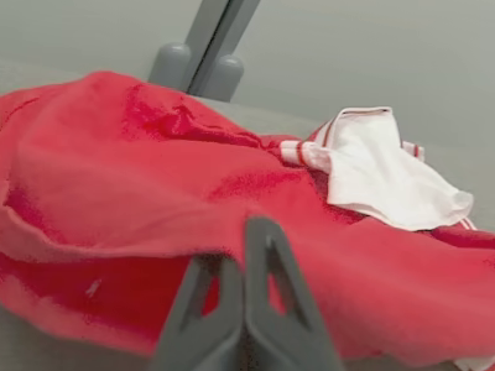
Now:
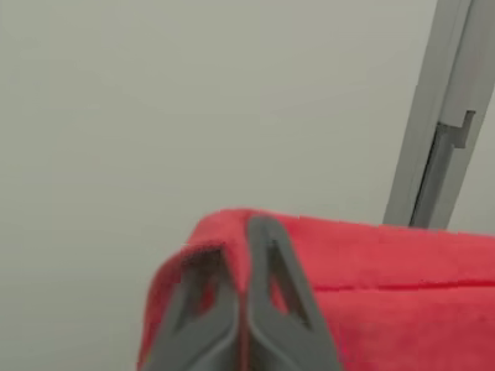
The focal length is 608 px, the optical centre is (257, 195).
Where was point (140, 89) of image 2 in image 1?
out of view
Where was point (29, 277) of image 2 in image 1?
out of view
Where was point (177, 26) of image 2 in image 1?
out of view
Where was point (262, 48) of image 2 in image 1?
out of view
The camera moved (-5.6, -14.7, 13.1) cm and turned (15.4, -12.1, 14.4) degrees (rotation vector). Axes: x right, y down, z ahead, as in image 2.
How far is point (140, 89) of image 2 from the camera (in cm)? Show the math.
Match in image 1: out of view, so can't triangulate
Estimated depth ≈ 43.0 cm
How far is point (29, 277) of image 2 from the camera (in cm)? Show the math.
Match in image 1: out of view, so can't triangulate
Estimated depth ≈ 48.7 cm
